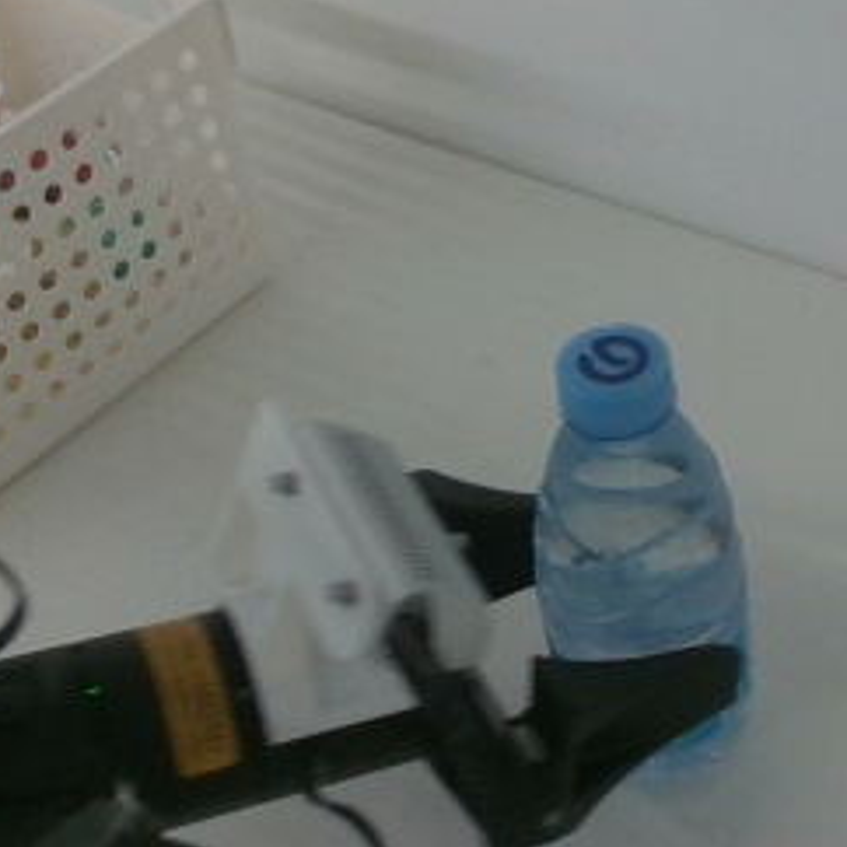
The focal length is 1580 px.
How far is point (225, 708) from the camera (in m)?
0.411
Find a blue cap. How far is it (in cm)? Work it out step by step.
Pixel: (614, 390)
Endpoints: (557, 391), (671, 372)
Size in pixels = sqrt((671 - 557)^2 + (391 - 372)^2) = 116 px
Physical size ≈ 3.0 cm
Distance from the camera = focal length * physical size / size in pixels = 1580 * 3.0 / 116 = 40.9 cm
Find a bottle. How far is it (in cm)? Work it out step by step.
Pixel: (635, 568)
Endpoints: (536, 572), (735, 532)
Size in pixels = sqrt((735 - 536)^2 + (572 - 532)^2) = 203 px
Physical size ≈ 5.9 cm
Distance from the camera = focal length * physical size / size in pixels = 1580 * 5.9 / 203 = 45.9 cm
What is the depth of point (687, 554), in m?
0.440
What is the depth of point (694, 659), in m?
0.447
